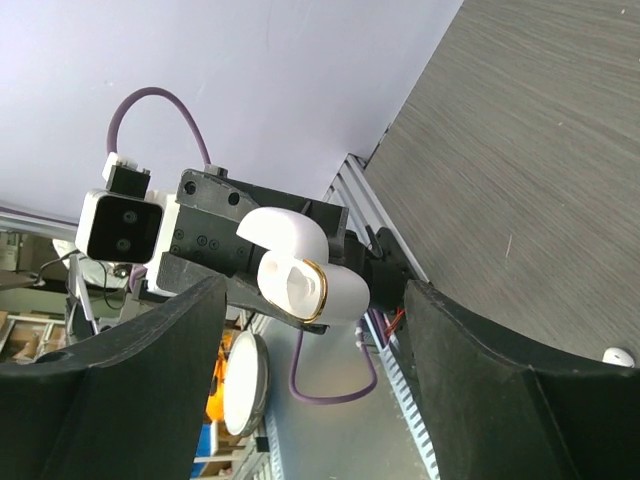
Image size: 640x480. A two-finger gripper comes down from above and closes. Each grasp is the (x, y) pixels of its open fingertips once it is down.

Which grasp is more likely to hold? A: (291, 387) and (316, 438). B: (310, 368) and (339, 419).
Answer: B

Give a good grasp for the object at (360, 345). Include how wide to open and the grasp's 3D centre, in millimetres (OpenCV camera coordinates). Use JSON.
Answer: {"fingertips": [[310, 407], [319, 372]], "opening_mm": 41, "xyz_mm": [-8, 170, 441]}

